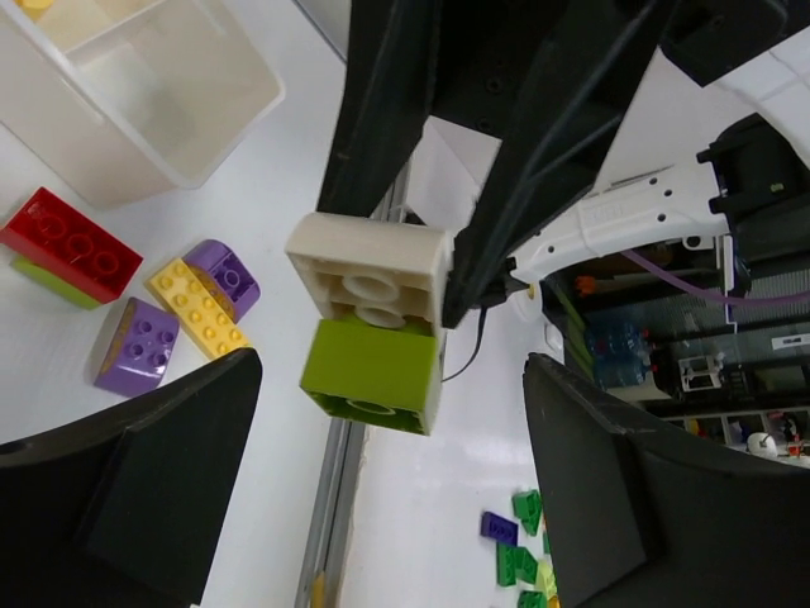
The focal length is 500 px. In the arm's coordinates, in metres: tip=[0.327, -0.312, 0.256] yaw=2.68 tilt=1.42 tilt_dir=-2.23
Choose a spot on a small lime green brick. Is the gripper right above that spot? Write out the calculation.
Small lime green brick: pixel (20, 265)
Spot straight below the gripper: (59, 441)
Offset right in the picture ≈ -0.049 m
Offset up in the picture ≈ 0.090 m
Picture right, in the arm's axes = (cos(yaw), sin(yaw)) = (cos(2.68), sin(2.68)) = (-0.895, 0.445)
Picture up, in the arm's axes = (-sin(yaw), cos(yaw)) = (-0.445, -0.895)
Move = offset right × picture right + offset up × picture up = -0.049 × (-0.895, 0.445) + 0.090 × (-0.445, -0.895) = (0.004, -0.102) m
Target = tip + move = (0.327, -0.312) + (0.004, -0.102) = (0.331, -0.414) m
Length of the move = √(0.004² + (-0.102)²) = 0.102 m
Lined up (within 0.02 m)? 0.102 ≥ 0.02, so no
